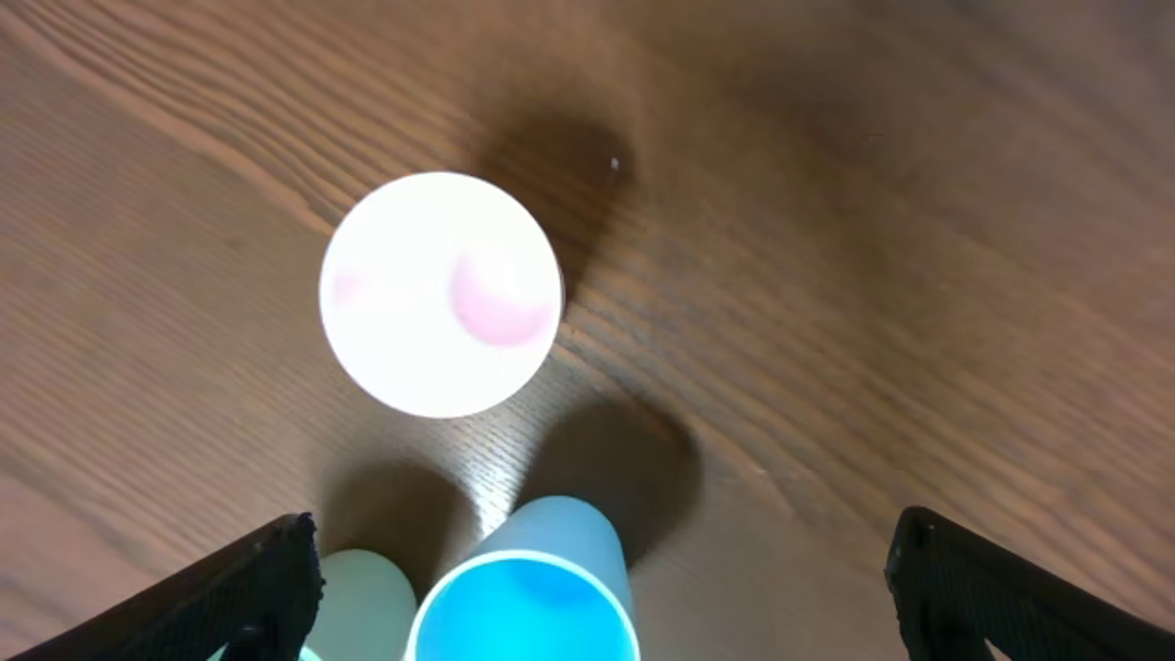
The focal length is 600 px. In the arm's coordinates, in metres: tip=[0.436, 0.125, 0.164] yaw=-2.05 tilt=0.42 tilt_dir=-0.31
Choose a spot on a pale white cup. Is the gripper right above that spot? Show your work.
Pale white cup: pixel (443, 281)
Spot straight below the gripper: (617, 388)
Offset right in the image ≈ -0.074 m
Offset up in the image ≈ 0.047 m
Image right, in the arm's axes = (cos(yaw), sin(yaw)) = (cos(-2.05), sin(-2.05)) = (-0.461, -0.887)
Image up, in the arm's axes = (-sin(yaw), cos(yaw)) = (0.887, -0.461)
Move = offset right · image right + offset up · image up = -0.074 · (-0.461, -0.887) + 0.047 · (0.887, -0.461) = (0.076, 0.044) m
New position = tip + move = (0.436, 0.125) + (0.076, 0.044) = (0.512, 0.169) m
Distance to move = √(0.076² + 0.044²) = 0.088 m
Lined up (within 0.02 m)? 0.088 ≥ 0.02, so no
